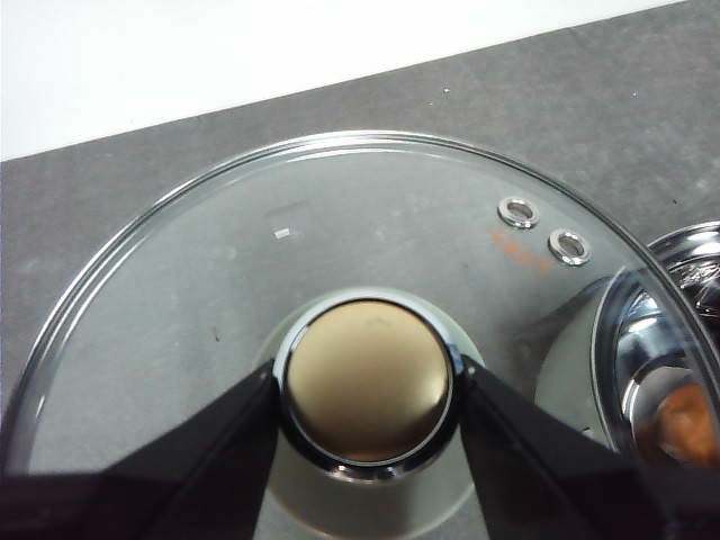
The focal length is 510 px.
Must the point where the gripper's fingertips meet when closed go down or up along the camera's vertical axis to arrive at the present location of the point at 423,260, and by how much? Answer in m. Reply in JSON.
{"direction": "up", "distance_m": 0.037}

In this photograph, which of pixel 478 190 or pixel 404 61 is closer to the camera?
pixel 478 190

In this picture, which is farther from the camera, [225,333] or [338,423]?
[225,333]

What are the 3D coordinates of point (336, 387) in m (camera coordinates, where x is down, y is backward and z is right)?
(0.025, -0.109, -0.007)

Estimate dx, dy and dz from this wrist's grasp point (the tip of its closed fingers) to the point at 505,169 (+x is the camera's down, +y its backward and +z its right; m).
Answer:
(-0.069, -0.079, 0.057)

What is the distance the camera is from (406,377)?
4.31 inches

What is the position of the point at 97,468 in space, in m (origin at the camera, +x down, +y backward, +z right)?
(0.154, -0.399, -0.211)

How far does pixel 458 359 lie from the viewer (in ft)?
0.376

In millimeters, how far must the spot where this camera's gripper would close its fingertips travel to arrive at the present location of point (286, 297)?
364

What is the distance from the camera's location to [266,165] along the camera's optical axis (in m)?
0.194

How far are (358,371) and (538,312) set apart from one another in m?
0.389

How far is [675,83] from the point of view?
0.610 meters

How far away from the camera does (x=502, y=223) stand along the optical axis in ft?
1.687

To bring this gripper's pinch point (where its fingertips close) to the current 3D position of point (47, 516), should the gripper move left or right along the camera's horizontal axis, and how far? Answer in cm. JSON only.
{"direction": "left", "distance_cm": 3.3}

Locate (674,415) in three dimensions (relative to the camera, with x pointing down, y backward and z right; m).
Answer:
(0.099, -0.348, 0.208)

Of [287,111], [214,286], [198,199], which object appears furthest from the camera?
[287,111]

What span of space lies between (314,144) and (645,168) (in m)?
0.466

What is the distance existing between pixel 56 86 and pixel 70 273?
19.7 centimetres

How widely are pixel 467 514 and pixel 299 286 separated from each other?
0.805ft

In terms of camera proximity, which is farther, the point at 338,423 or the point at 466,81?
the point at 466,81

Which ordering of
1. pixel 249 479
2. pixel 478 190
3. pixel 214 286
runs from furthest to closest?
pixel 478 190 → pixel 214 286 → pixel 249 479

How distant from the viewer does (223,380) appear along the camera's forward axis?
0.437 meters

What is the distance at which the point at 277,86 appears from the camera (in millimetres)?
613

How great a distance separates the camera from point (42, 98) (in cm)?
53.1

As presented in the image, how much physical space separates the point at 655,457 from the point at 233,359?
33.2cm

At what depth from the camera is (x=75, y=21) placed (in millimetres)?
483

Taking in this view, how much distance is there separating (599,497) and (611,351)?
28.6 centimetres
